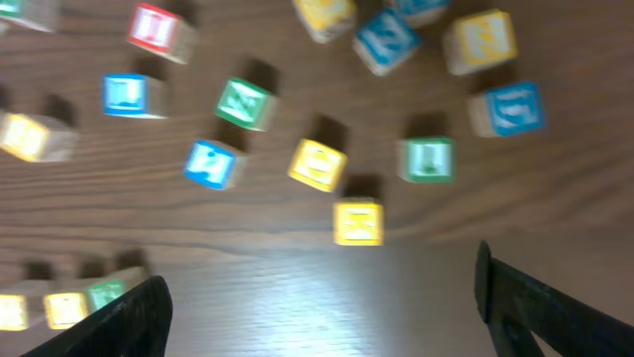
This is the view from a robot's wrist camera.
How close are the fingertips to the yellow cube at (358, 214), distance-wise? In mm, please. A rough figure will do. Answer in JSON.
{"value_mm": 141}
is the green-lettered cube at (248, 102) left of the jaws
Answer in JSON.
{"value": true}
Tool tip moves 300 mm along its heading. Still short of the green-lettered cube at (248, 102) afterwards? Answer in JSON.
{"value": false}
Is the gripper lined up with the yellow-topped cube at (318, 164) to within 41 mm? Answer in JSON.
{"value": true}
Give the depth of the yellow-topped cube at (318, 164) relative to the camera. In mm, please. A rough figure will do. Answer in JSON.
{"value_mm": 231}
